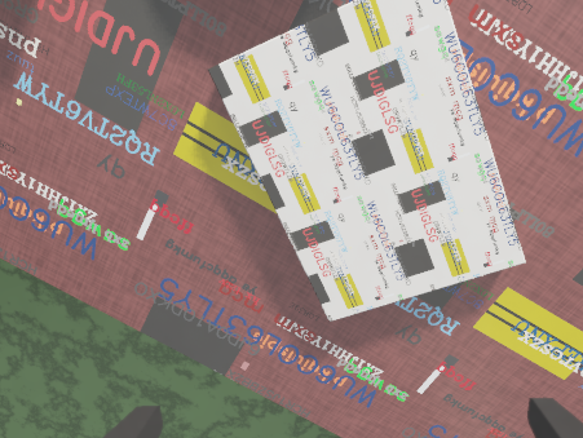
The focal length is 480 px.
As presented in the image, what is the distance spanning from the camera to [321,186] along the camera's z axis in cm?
29.9

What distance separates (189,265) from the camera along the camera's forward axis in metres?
0.369

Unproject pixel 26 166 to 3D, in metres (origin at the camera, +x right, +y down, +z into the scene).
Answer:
(-0.187, -0.037, 0.364)

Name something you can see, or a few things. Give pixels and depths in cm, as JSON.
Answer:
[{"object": "box", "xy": [374, 149], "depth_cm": 28.4}]

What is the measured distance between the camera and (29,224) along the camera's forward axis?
1.254 ft

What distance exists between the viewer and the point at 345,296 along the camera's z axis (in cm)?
32.3

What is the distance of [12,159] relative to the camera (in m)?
0.364

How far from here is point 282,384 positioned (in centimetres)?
39.4

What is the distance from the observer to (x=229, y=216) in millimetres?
348

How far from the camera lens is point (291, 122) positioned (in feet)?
0.946

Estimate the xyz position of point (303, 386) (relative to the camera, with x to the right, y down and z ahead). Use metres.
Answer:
(0.010, 0.138, 0.391)
